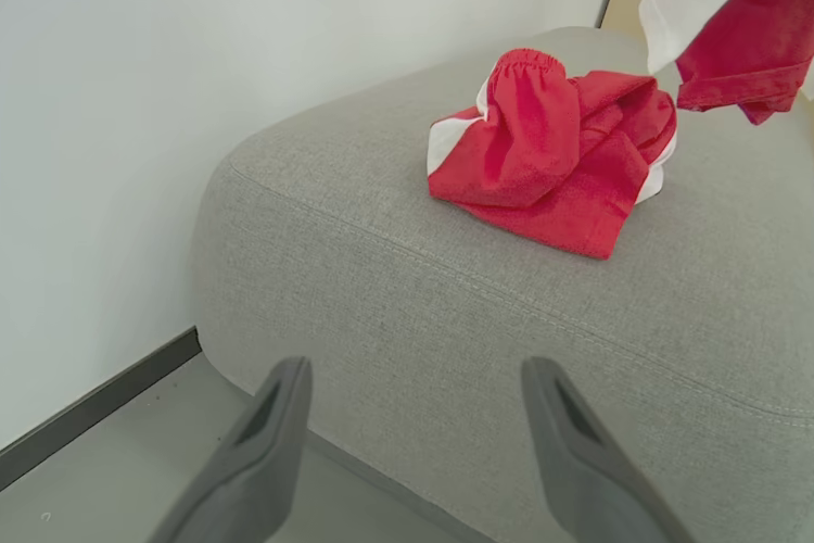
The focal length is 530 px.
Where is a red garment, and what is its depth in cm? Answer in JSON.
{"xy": [542, 169], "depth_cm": 33.6}
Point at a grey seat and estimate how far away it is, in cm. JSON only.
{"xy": [354, 276], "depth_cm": 39.4}
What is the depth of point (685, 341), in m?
0.329
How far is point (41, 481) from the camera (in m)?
0.530
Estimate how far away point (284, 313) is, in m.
0.437
